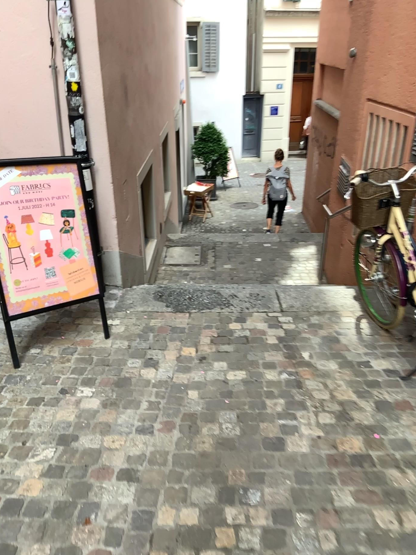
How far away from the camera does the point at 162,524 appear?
178 cm

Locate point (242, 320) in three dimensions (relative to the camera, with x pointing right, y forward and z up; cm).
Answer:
(24, 341, -31)

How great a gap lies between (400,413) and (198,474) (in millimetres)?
1054

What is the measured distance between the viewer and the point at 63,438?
220 centimetres

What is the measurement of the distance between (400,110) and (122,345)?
8.95 ft

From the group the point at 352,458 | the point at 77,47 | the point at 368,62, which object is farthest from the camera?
the point at 368,62

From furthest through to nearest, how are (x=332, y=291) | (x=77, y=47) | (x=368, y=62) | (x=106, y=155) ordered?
(x=368, y=62) > (x=332, y=291) > (x=106, y=155) > (x=77, y=47)

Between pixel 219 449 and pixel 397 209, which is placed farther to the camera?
pixel 397 209

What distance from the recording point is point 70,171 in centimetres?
295

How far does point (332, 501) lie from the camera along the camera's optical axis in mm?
1860

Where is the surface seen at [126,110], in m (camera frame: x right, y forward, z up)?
(-0.67, 4.01, 1.39)

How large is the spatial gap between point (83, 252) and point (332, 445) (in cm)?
183

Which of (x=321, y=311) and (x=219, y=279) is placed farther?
(x=219, y=279)

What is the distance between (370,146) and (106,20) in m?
2.36

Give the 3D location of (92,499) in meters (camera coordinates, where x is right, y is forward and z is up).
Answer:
(-0.45, 1.88, -0.86)

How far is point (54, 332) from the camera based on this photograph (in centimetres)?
317

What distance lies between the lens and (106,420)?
2336 mm

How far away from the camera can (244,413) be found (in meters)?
2.40

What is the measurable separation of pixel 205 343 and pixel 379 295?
1.33 m

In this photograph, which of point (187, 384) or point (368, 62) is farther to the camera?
point (368, 62)

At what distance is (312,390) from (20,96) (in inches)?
105

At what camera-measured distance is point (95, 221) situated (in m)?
3.27

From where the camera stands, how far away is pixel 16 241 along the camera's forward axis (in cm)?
274
